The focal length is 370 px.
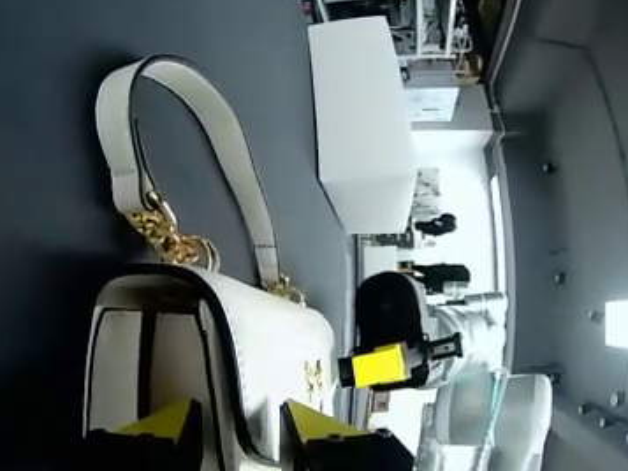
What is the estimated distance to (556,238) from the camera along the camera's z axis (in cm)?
398.6

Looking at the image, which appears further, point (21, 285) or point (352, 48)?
point (352, 48)

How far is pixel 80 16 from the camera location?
10.5cm

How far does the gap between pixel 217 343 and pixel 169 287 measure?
2.4cm

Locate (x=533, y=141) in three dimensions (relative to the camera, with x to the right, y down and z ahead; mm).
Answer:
(2998, -1298, 4265)

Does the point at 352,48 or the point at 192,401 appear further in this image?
the point at 352,48

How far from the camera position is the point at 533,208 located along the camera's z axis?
429.3cm

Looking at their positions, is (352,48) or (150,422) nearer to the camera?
(150,422)

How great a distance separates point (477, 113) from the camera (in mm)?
4884

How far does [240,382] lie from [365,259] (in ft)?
5.145

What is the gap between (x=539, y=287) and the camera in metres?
4.126

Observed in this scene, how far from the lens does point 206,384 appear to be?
100mm

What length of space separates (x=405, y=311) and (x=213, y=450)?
28.0 centimetres

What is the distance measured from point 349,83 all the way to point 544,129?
15.131 ft

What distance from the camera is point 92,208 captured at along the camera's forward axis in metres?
0.116

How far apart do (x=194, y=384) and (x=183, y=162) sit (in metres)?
0.122

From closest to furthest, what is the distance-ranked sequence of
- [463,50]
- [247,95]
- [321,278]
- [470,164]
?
[247,95], [321,278], [463,50], [470,164]

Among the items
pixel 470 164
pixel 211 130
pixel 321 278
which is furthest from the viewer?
pixel 470 164

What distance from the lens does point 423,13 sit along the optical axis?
126.07 inches

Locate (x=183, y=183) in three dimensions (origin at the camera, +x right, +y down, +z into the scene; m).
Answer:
(-0.066, -0.028, 0.182)

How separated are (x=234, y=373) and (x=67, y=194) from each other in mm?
81

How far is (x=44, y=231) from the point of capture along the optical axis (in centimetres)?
9.3

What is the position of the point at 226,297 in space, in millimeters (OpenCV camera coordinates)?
(-27, 19, 113)
